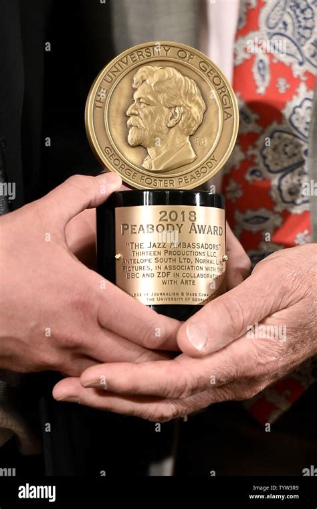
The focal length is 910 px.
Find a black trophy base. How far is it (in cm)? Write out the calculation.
Pixel: (145, 200)
Endpoints: (114, 283), (161, 190)
Apparent size = sqrt((161 - 114)^2 + (283 - 190)^2) = 104 px
Actual size ≈ 5.2 cm
Distance from the camera = focal length * actual size / apparent size = 910 * 5.2 / 104 = 45.5 cm
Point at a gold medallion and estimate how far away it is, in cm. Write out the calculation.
Pixel: (162, 116)
Endpoints: (91, 88), (233, 144)
Apparent size = sqrt((233 - 91)^2 + (144 - 88)^2) = 153 px
Actual size ≈ 8.2 cm
Distance from the camera = focal length * actual size / apparent size = 910 * 8.2 / 153 = 48.8 cm
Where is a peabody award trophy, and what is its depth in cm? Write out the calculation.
Pixel: (162, 162)
Endpoints: (158, 43), (168, 314)
Apparent size = sqrt((168 - 158)^2 + (314 - 43)^2) = 271 px
Actual size ≈ 14.5 cm
Distance from the camera = focal length * actual size / apparent size = 910 * 14.5 / 271 = 48.7 cm
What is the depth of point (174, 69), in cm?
49.4
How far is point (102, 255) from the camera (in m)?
0.46
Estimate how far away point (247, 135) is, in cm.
62.3
